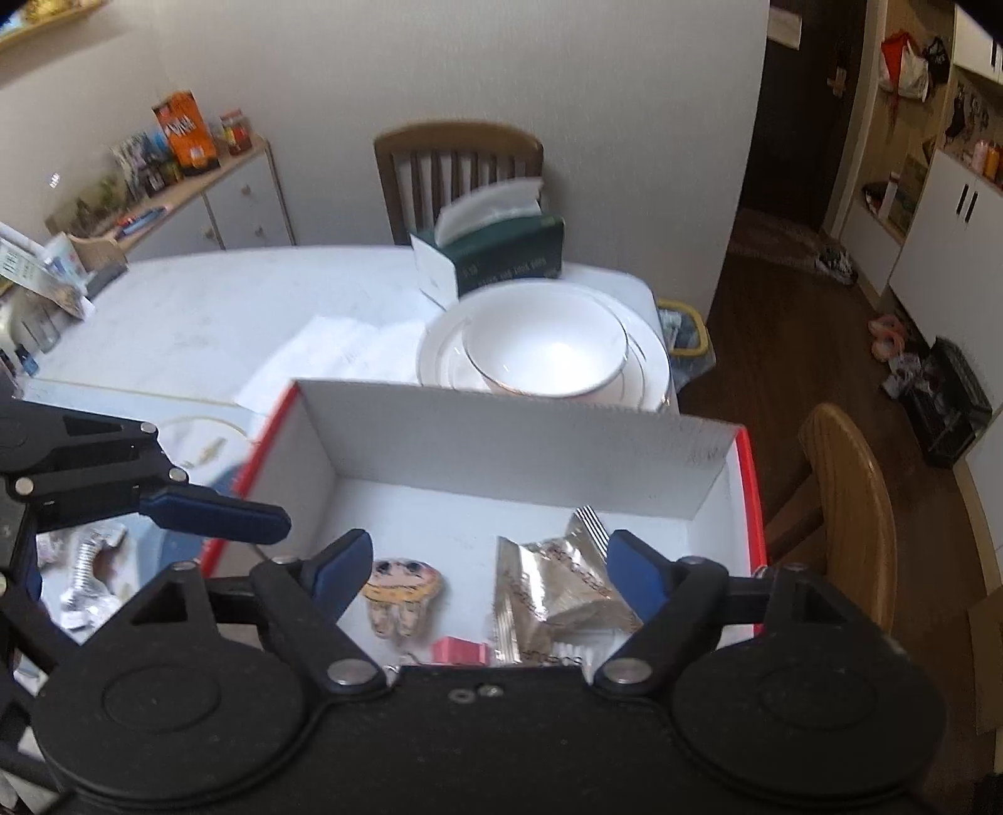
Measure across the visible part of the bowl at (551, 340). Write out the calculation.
Actual size ≈ 11.6 cm
Edges: (462, 340), (627, 340)
Apparent size = 627 - 462 = 165 px
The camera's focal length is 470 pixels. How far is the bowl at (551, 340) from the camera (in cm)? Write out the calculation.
Depth = focal length · actual size / apparent size = 470 · 11.6 / 165 = 33.0 cm
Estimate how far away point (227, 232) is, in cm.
100.0
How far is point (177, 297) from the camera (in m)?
0.565
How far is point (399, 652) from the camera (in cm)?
26.5
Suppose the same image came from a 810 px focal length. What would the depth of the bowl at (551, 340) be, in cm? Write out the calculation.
Depth = focal length · actual size / apparent size = 810 · 11.6 / 165 = 56.9 cm
